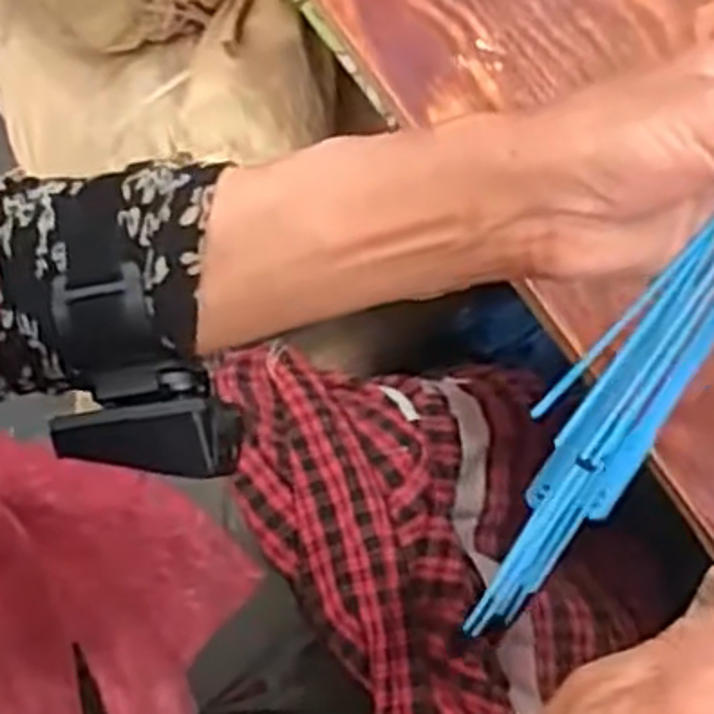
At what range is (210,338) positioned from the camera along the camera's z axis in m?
0.386

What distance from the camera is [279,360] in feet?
2.315

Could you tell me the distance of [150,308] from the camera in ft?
1.230

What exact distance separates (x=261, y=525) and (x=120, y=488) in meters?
0.084

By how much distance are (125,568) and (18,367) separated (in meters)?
0.235

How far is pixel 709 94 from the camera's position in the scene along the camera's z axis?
1.017 ft

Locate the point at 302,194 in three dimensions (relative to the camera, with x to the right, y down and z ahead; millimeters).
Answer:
(-18, -56, 358)

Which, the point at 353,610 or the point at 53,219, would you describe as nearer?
the point at 53,219

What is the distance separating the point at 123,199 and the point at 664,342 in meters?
0.206

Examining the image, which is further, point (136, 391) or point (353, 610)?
point (353, 610)

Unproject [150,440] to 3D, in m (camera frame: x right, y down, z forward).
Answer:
(-0.076, 0.030, 0.390)

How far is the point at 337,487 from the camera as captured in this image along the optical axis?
2.018 feet

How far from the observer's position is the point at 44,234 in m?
0.371

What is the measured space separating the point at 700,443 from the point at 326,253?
0.619 feet

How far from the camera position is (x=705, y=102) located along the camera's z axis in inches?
12.18

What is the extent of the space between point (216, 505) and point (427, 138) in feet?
1.137

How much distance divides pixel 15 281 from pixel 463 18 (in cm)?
26.7

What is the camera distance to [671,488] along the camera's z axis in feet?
1.452

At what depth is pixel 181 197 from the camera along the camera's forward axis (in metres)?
0.369

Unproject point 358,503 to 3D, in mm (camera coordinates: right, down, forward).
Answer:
(1, 84, 611)
